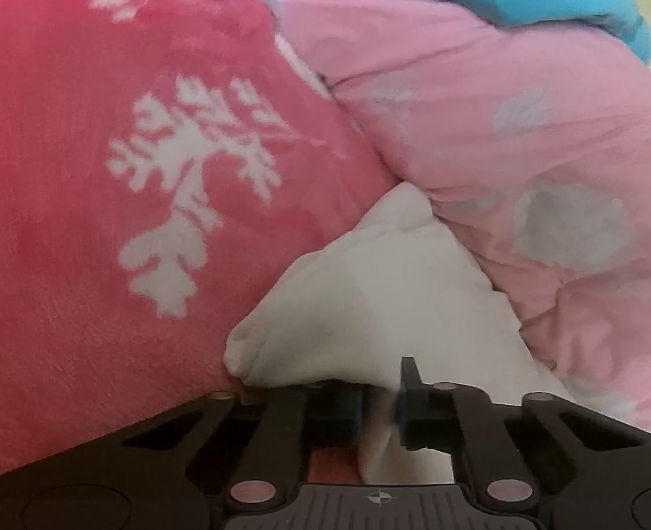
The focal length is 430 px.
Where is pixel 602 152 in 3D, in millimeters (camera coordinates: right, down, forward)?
(208, -87, 271)

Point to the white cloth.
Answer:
(374, 300)

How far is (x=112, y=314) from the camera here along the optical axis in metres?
0.104

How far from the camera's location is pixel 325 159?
0.266 meters

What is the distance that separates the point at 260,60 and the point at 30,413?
262mm

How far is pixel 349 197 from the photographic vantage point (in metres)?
0.264

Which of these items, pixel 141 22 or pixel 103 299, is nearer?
pixel 103 299

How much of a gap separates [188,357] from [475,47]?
0.284 metres

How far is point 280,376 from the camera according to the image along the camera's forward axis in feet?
0.397

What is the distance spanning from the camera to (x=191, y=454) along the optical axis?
7.1 centimetres

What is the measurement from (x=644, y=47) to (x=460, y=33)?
23.4 centimetres

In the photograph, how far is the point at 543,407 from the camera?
8.5cm

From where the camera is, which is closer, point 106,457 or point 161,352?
point 106,457

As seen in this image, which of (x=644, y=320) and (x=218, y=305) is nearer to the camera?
(x=218, y=305)

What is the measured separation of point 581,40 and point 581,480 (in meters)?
0.318

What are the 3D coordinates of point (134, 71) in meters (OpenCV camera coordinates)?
(-0.084, -0.081, 0.159)

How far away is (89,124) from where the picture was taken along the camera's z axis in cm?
12.7

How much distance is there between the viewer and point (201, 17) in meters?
0.230
